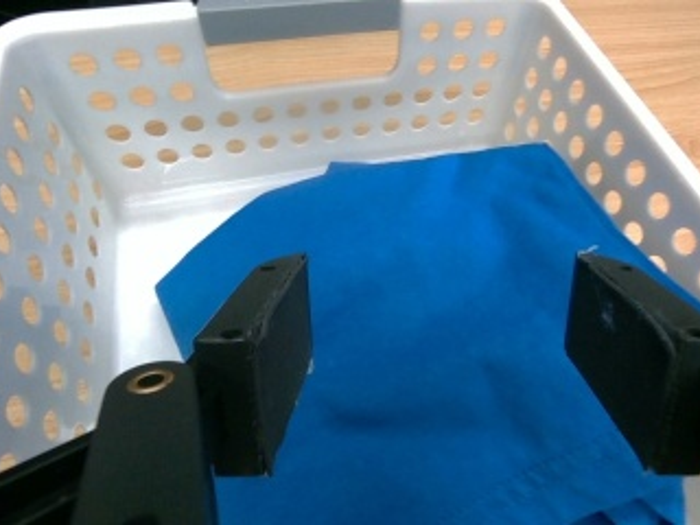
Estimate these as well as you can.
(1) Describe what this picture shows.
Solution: Two black gripper jaws are held over a blue cloth lying in a white plastic basket with round holes, which sits on a light wooden surface.
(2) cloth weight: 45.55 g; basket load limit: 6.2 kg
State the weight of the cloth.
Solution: The cloth weighs 45.55 g.
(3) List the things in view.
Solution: A perforated basket, a piece of fabric, black gripper jaws and a wooden surface are in view.
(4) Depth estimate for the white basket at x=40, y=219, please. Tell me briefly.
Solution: 16 cm or so.
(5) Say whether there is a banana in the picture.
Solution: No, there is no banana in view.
